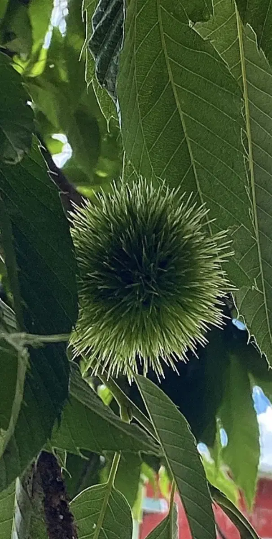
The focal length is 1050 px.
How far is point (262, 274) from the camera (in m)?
0.361
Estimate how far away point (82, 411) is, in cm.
36.2
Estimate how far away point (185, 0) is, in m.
0.343
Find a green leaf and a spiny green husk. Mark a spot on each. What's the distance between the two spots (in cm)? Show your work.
Green leaf: at (240, 427), depth ≈ 50.9 cm
Spiny green husk: at (145, 278), depth ≈ 34.2 cm
Gap in the image plane ≈ 8.7 cm
Depth gap = 50.9 - 34.2 = 16.7 cm
Distance = sqrt(gap in the image plane^2 + depth gap^2) = sqrt(8.7^2 + 16.7^2) = 18.8 cm
